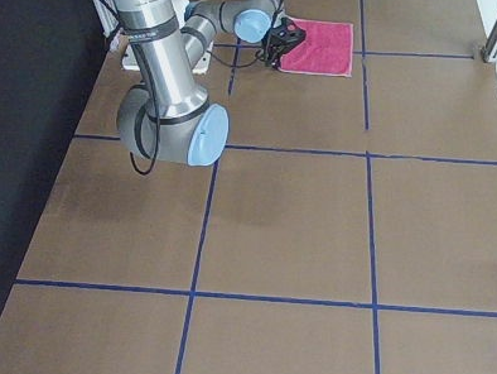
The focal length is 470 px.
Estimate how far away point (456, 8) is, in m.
1.586
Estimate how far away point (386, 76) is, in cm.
140.4
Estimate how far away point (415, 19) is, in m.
1.564
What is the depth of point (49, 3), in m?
1.249
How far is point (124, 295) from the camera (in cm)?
101.9
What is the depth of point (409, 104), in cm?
134.2
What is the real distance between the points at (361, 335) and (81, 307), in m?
0.601
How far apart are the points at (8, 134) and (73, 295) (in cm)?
42.5
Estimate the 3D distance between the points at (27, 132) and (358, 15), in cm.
107.0
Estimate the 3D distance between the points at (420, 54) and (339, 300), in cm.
83.4
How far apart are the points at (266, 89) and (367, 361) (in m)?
0.785
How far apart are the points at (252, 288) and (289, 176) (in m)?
0.307
